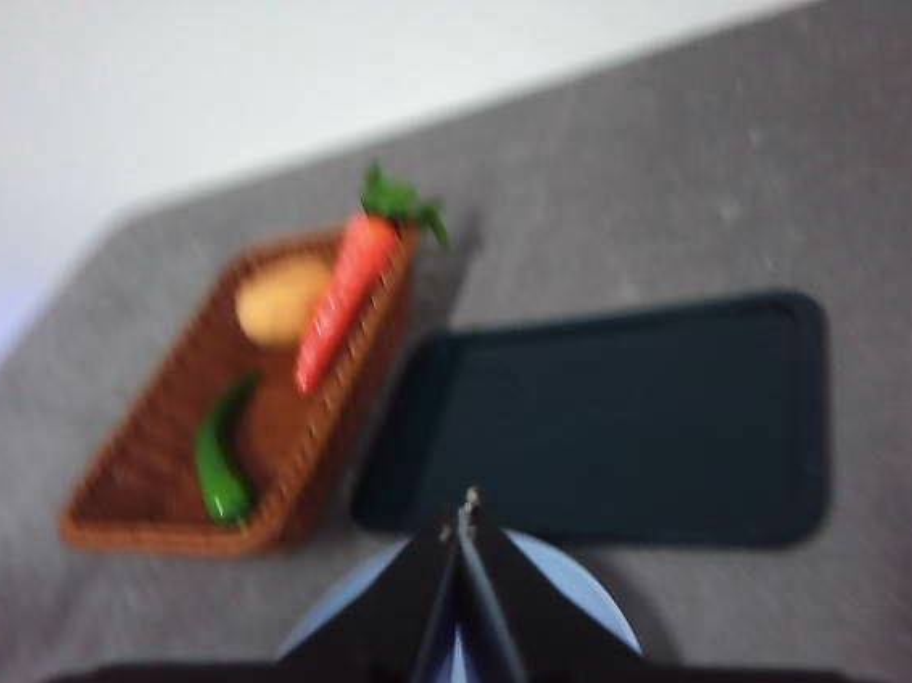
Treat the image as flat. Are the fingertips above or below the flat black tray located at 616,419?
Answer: Below.
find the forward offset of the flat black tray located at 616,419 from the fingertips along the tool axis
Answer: ~25.6 cm.
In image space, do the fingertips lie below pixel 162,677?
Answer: No.
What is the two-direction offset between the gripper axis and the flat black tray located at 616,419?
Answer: 8.9 cm to the right, 9.3 cm down.
